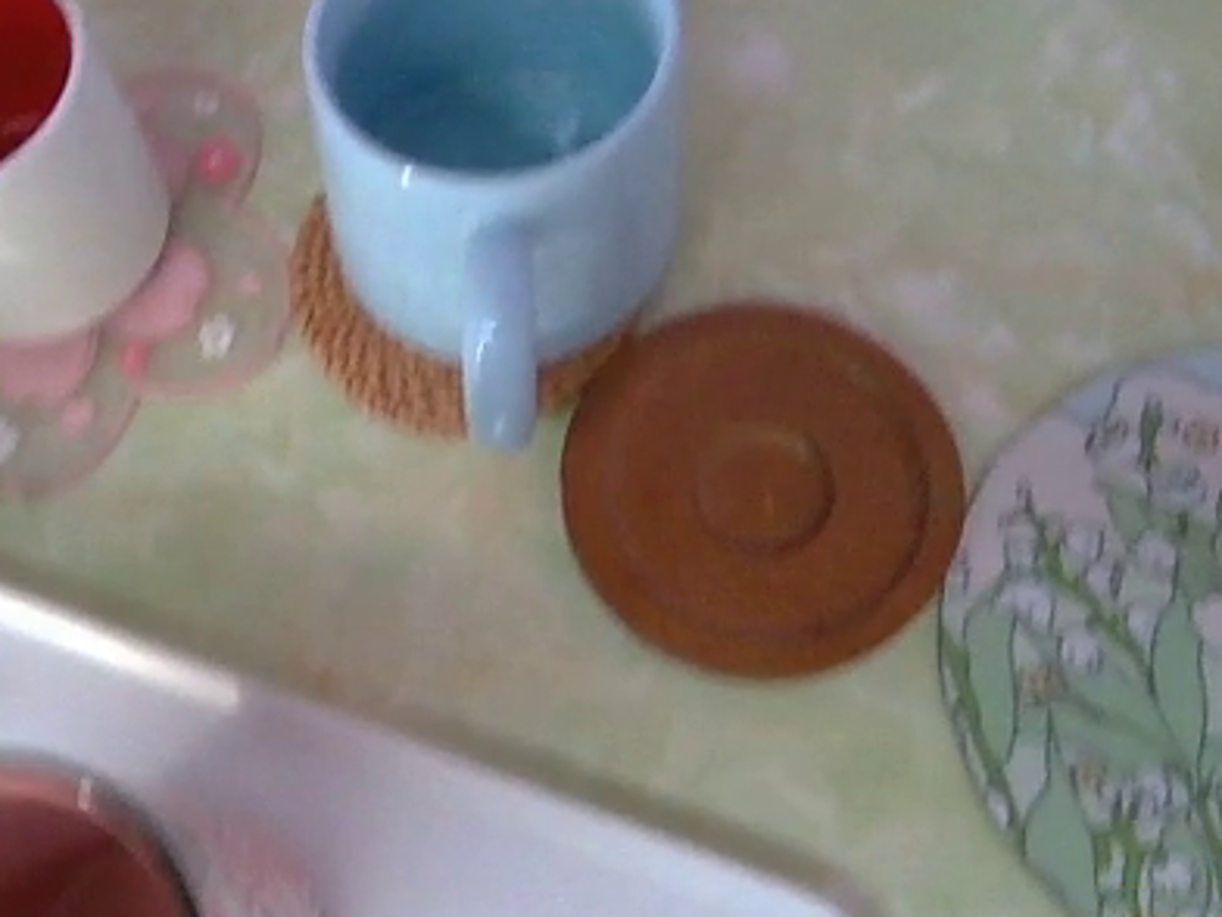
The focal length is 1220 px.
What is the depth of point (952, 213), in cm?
36.6
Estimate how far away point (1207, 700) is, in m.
0.314
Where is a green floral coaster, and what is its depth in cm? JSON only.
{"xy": [1195, 609], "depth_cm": 32.2}
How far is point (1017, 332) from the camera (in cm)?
35.3
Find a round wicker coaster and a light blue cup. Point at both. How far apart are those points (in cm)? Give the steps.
Round wicker coaster: pixel (406, 388), depth ~ 36.0 cm
Light blue cup: pixel (490, 54), depth ~ 34.7 cm
Offset in the image plane ~ 9.8 cm
Depth offset = 36.0 - 34.7 = 1.3 cm
Distance = sqrt(offset in the image plane**2 + depth offset**2) = sqrt(9.8**2 + 1.3**2) = 9.9 cm
